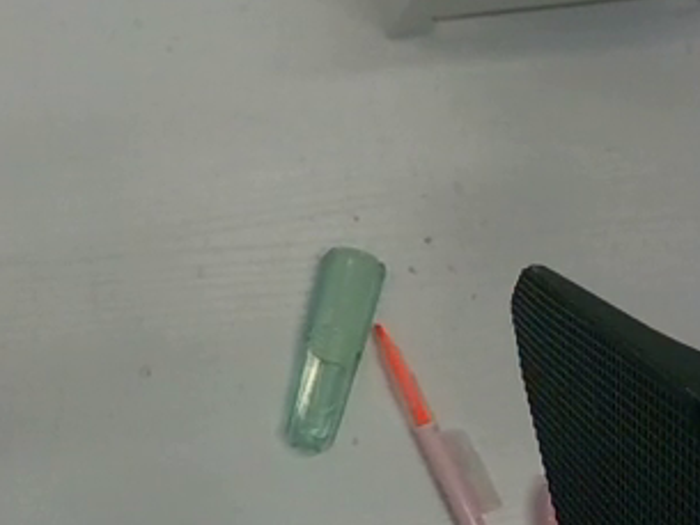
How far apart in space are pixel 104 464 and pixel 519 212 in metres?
0.211

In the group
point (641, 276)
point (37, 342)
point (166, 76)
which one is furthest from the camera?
point (641, 276)

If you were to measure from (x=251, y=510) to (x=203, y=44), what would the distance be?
0.203 m

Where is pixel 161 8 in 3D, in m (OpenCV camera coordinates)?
(-0.087, -0.117, 0.399)

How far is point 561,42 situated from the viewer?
43.5 centimetres

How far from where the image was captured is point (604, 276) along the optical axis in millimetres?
416

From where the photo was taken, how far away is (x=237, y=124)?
0.396 metres

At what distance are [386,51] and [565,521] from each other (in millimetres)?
314

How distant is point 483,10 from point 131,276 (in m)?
0.199

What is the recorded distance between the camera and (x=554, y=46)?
0.434 meters

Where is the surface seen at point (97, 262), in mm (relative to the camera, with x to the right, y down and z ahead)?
(-107, 0, 372)

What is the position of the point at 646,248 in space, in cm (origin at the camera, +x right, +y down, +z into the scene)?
(13.5, -0.7, 42.2)

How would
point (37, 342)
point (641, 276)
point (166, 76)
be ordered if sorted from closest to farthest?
1. point (37, 342)
2. point (166, 76)
3. point (641, 276)

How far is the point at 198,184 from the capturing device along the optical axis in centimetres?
38.7

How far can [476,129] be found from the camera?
417 millimetres

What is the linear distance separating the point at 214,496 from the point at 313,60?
7.70 inches

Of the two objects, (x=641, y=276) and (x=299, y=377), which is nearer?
(x=299, y=377)

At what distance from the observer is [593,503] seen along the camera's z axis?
121 mm

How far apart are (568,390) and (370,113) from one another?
11.51 inches

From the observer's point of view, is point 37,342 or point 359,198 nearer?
point 37,342

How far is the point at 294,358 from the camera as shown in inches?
14.97

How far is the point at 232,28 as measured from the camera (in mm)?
404

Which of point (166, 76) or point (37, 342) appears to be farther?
point (166, 76)
